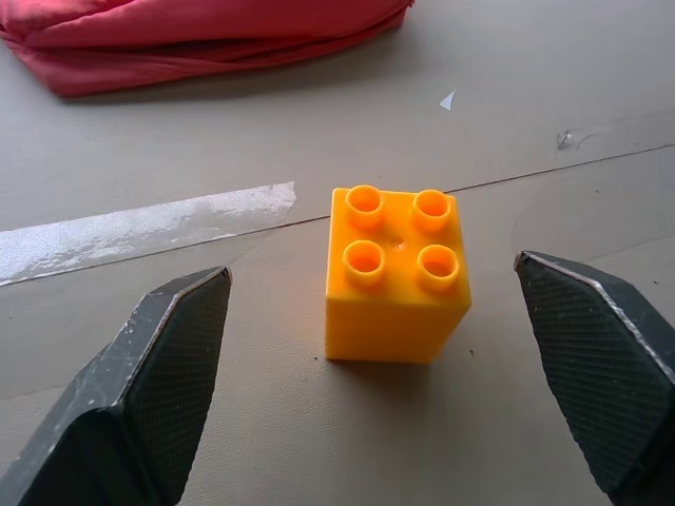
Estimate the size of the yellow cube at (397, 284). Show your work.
True size ~ 4.6 cm
Endpoints: (394, 361), (402, 192)
Size in the image = sqrt((402 - 394)**2 + (361 - 192)**2) = 169 px
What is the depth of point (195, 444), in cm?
7.6
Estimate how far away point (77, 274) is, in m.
0.126
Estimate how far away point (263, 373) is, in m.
0.111
